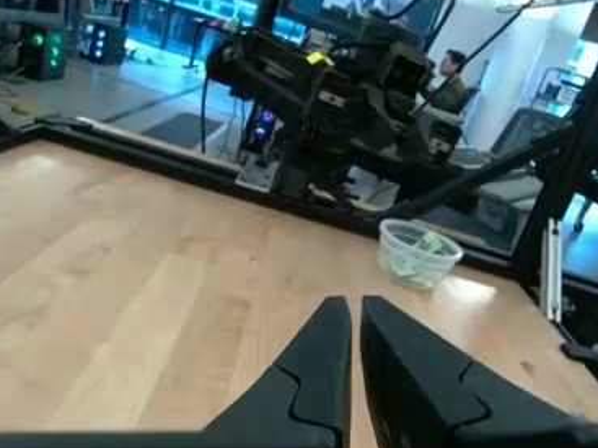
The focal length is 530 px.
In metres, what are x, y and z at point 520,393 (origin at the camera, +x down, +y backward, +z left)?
(0.021, -0.065, -0.028)

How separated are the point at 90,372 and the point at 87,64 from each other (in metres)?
5.502

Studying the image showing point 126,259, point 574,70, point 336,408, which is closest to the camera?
point 336,408

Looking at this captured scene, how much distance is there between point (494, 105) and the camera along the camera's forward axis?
15.064 feet

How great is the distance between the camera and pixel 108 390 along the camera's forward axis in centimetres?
33.1

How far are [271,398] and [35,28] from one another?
5.264 meters

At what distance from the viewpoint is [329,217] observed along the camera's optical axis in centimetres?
76.4

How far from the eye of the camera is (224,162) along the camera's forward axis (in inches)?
33.50

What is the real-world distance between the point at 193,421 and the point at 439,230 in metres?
0.602

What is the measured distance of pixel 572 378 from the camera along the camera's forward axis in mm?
537

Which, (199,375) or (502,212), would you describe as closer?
(199,375)

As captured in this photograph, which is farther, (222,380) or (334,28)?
(334,28)

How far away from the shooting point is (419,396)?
0.069 m

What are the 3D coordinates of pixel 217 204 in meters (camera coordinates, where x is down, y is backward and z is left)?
(-0.026, -0.705, 0.108)

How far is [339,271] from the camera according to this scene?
0.619m

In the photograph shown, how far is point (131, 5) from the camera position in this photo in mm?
4865

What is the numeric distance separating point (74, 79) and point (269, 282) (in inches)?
201.97

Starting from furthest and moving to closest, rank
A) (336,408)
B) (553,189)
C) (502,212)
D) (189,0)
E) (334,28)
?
1. (189,0)
2. (334,28)
3. (502,212)
4. (553,189)
5. (336,408)

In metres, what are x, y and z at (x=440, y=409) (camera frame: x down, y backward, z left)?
(0.022, -0.063, -0.017)

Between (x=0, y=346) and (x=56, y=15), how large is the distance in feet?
16.568

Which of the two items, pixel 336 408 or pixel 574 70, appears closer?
pixel 336 408

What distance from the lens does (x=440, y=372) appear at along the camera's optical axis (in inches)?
2.82

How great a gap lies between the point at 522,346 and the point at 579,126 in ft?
1.066
